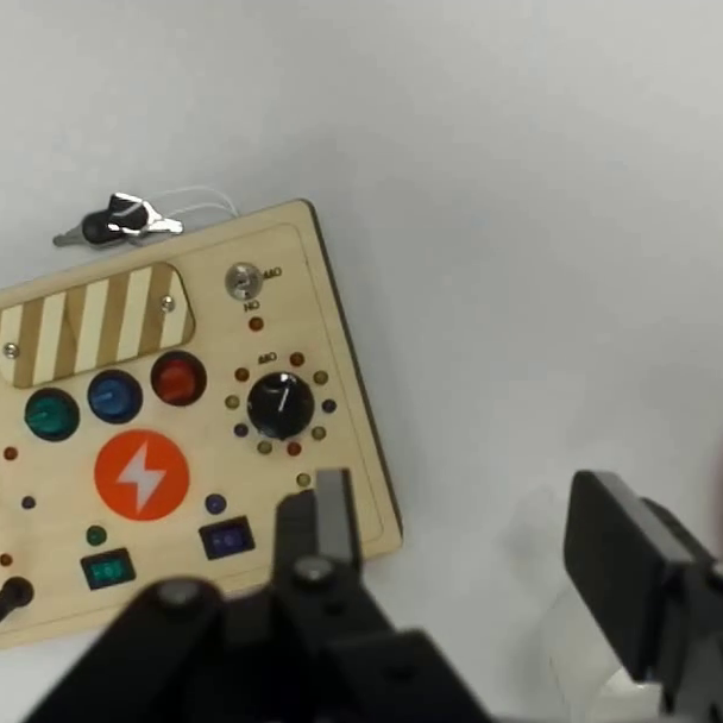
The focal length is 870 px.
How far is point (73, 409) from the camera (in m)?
0.36
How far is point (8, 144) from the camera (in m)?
0.36
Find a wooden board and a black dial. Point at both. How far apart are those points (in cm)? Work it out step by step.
Wooden board: at (0, 533), depth: about 37.6 cm
Black dial: at (281, 402), depth: about 34.5 cm
Gap across the image: about 13.4 cm
Depth gap = 37.6 - 34.5 = 3.1 cm
Straight-line distance = sqrt(gap across the image^2 + depth gap^2) = sqrt(13.4^2 + 3.1^2) = 13.8 cm
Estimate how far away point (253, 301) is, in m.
0.34
